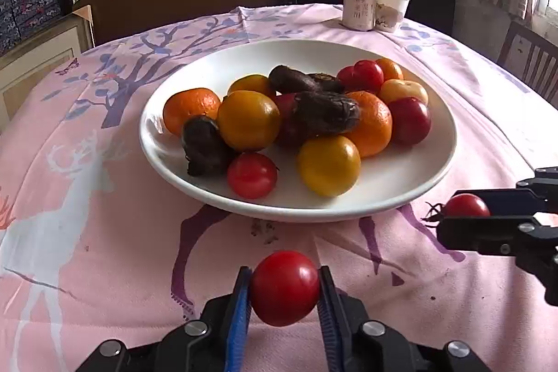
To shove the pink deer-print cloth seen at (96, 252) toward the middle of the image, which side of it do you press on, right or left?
Left
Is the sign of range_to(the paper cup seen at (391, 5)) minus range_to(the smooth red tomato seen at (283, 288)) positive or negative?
Positive
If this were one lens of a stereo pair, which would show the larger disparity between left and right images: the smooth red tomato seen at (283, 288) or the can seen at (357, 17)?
The smooth red tomato
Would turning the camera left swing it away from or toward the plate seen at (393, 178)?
Away from
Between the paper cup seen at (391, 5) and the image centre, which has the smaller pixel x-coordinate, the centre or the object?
The centre
